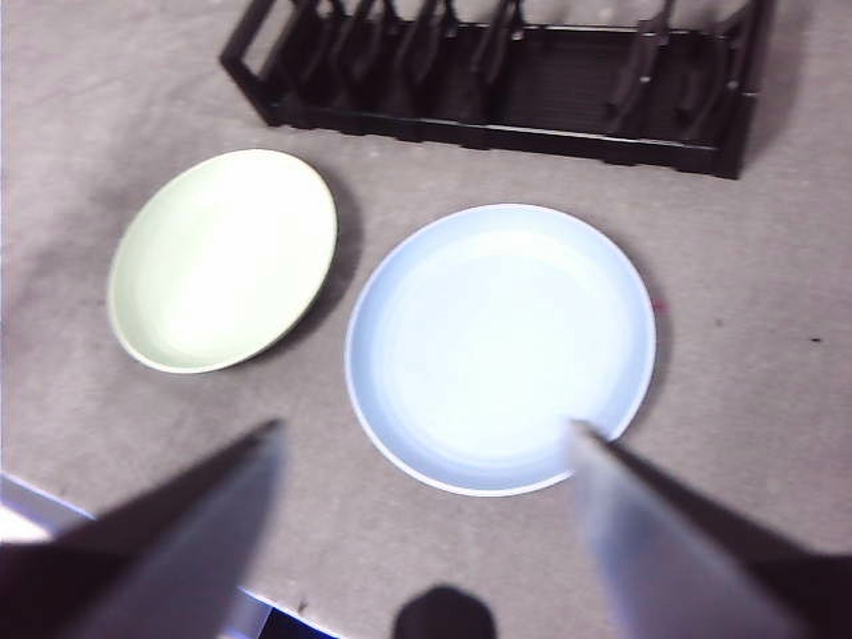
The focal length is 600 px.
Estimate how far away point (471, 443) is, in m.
0.383
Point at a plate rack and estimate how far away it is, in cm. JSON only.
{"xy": [506, 75], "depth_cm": 48.6}
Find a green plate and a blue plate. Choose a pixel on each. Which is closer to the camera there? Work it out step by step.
Green plate: pixel (222, 257), depth ≈ 50.3 cm
Blue plate: pixel (501, 345), depth ≈ 40.5 cm
Comparison: 40.5 < 50.3
Answer: blue plate
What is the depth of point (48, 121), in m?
0.642
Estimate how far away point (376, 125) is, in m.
0.501
